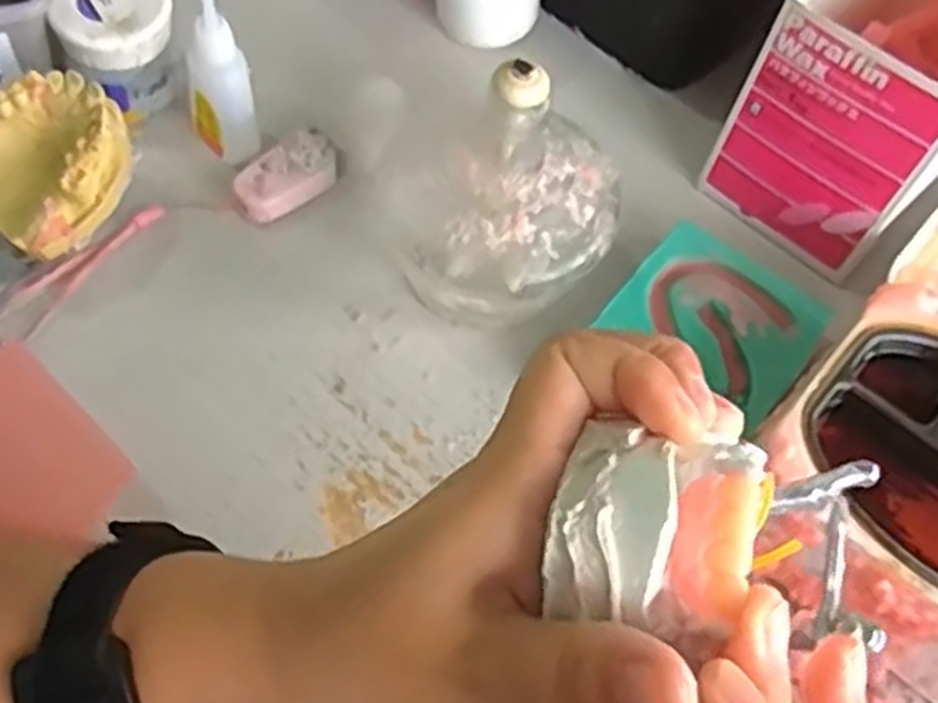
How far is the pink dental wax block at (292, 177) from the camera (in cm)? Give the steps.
Opposite edges: (239, 209), (332, 145)
Actual span ~ 4.9 cm
Span in pixels = sqrt((332 - 239)**2 + (209 - 145)**2) = 113 px
Focal length ~ 950 px
Distance from the camera = focal length * actual span / span in pixels = 950 * 4.9 / 113 = 41.2 cm
